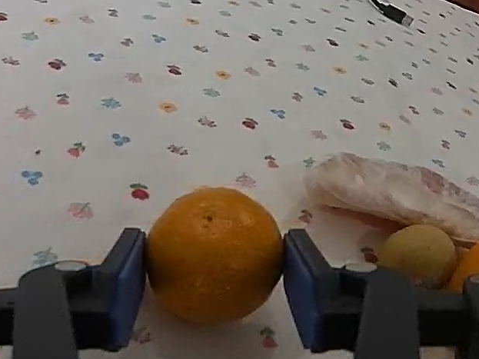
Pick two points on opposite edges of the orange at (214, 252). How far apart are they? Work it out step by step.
Physical size ≈ 3.6 cm
Opposite edges: (214, 187), (214, 325)
Size in the image = 325 - 187 = 138 px
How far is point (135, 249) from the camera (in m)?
0.133
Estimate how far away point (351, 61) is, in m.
0.342
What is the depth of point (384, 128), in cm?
29.0
